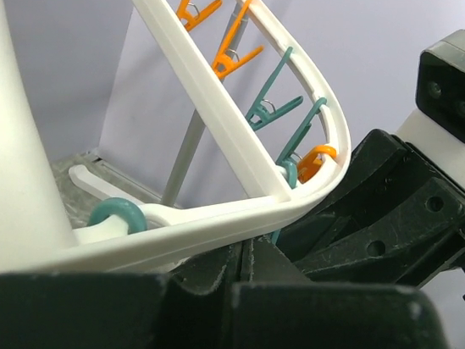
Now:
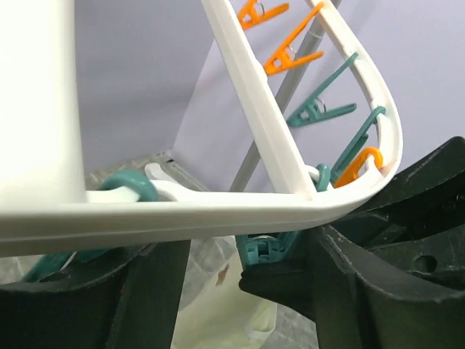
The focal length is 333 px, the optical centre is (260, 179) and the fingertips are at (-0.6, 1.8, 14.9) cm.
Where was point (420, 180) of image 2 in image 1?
[354, 173]
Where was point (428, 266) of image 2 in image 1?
[378, 250]
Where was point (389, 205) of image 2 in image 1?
[333, 203]
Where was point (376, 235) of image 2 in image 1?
[326, 231]
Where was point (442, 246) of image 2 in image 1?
[385, 229]
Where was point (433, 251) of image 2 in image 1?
[379, 236]
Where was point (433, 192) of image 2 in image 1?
[366, 182]
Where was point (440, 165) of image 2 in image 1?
[367, 158]
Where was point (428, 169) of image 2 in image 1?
[358, 163]
